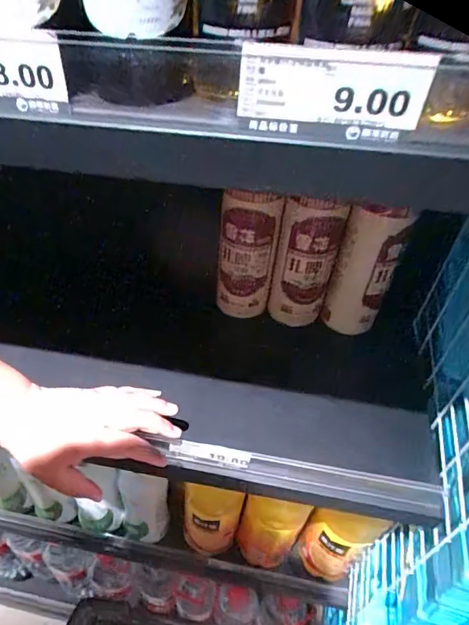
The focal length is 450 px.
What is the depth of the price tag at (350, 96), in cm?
22.3
